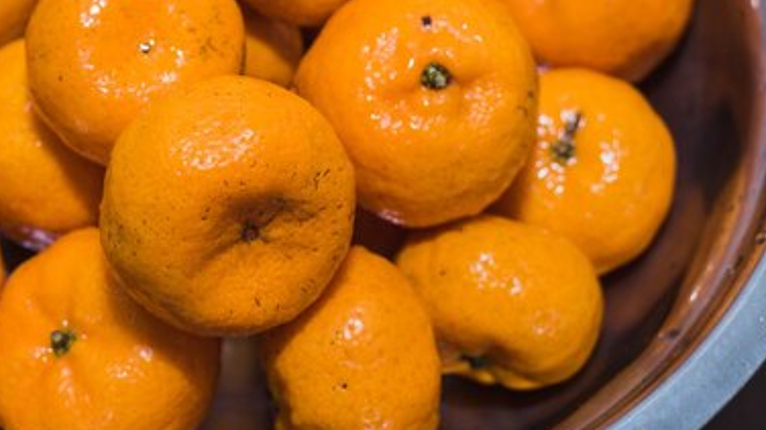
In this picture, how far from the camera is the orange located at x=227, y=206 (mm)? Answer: The z-distance from the camera to the orange located at x=227, y=206 is 409 millimeters.
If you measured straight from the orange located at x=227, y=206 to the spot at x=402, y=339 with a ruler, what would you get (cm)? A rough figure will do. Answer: Straight-line distance, the orange located at x=227, y=206 to the spot at x=402, y=339: 6 centimeters.
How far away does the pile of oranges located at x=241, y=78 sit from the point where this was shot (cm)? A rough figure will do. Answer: Relative to the camera, the pile of oranges located at x=241, y=78 sits at a depth of 43 centimeters.
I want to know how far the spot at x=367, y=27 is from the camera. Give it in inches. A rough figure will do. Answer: From the viewpoint of this photo, the spot at x=367, y=27 is 18 inches away.
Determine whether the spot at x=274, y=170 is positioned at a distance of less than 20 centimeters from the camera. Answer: nope
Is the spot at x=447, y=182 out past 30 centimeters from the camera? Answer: yep
